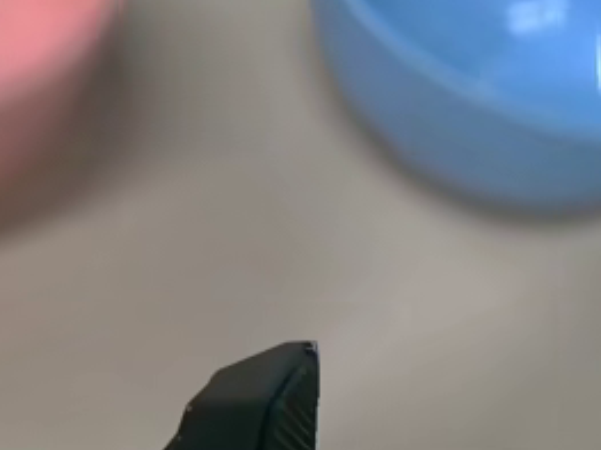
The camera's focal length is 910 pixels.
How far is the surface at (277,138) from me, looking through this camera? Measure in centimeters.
It's 26.0cm away.
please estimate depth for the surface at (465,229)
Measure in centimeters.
That's 25.4cm.
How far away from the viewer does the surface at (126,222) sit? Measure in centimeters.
About 22.9cm from the camera.
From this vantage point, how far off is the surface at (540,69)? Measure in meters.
Roughly 0.299m.
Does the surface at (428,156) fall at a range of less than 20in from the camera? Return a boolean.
true
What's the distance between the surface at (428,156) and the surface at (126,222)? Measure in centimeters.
Around 7.9cm.
